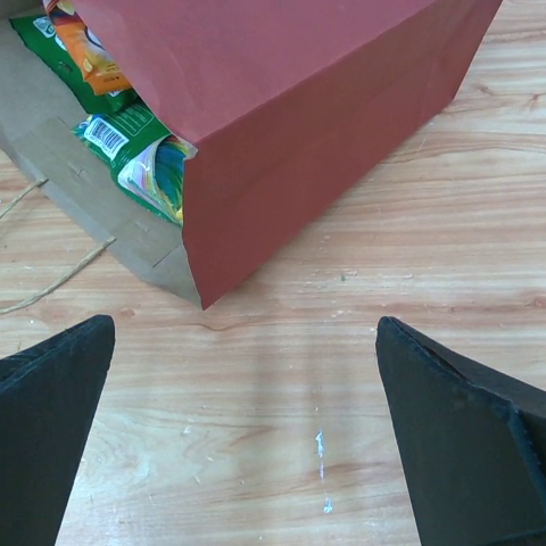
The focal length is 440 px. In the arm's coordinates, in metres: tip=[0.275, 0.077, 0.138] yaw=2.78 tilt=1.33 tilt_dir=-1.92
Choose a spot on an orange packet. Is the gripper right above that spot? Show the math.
Orange packet: at (101, 73)
Spot straight below the gripper: (260, 397)
Error right in the image ≈ -0.103 m
Error up in the image ≈ 0.199 m
Image right, in the arm's axes = (cos(yaw), sin(yaw)) = (cos(2.78), sin(2.78)) = (-0.935, 0.354)
Image up, in the arm's axes = (-sin(yaw), cos(yaw)) = (-0.354, -0.935)
Move = error right · image right + error up · image up = -0.103 · (-0.935, 0.354) + 0.199 · (-0.354, -0.935) = (0.026, -0.223) m
Target = tip + move = (0.275, 0.077) + (0.026, -0.223) = (0.301, -0.146) m
Length of the move = √(0.026² + (-0.223)²) = 0.225 m
Lined up (within 0.02 m)? 0.225 ≥ 0.02, so no
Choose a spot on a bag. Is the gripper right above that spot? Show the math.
Bag: at (289, 113)
Spot straight below the gripper: (260, 397)
Error right in the image ≈ 0.018 m
Error up in the image ≈ 0.086 m
Image right, in the arm's axes = (cos(yaw), sin(yaw)) = (cos(2.78), sin(2.78)) = (-0.935, 0.354)
Image up, in the arm's axes = (-sin(yaw), cos(yaw)) = (-0.354, -0.935)
Move = error right · image right + error up · image up = 0.018 · (-0.935, 0.354) + 0.086 · (-0.354, -0.935) = (-0.047, -0.074) m
Target = tip + move = (0.275, 0.077) + (-0.047, -0.074) = (0.228, 0.003) m
Length of the move = √((-0.047)² + (-0.074)²) = 0.088 m
Lined up (within 0.02 m)? 0.088 ≥ 0.02, so no
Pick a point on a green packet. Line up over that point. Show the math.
Green packet: at (35, 31)
Spot straight below the gripper: (260, 397)
Error right in the image ≈ -0.169 m
Error up in the image ≈ 0.261 m
Image right, in the arm's axes = (cos(yaw), sin(yaw)) = (cos(2.78), sin(2.78)) = (-0.935, 0.354)
Image up, in the arm's axes = (-sin(yaw), cos(yaw)) = (-0.354, -0.935)
Move = error right · image right + error up · image up = -0.169 · (-0.935, 0.354) + 0.261 · (-0.354, -0.935) = (0.066, -0.304) m
Target = tip + move = (0.275, 0.077) + (0.066, -0.304) = (0.341, -0.227) m
Length of the move = √(0.066² + (-0.304)²) = 0.311 m
Already lined up (within 0.02 m)? 0.311 ≥ 0.02, so no
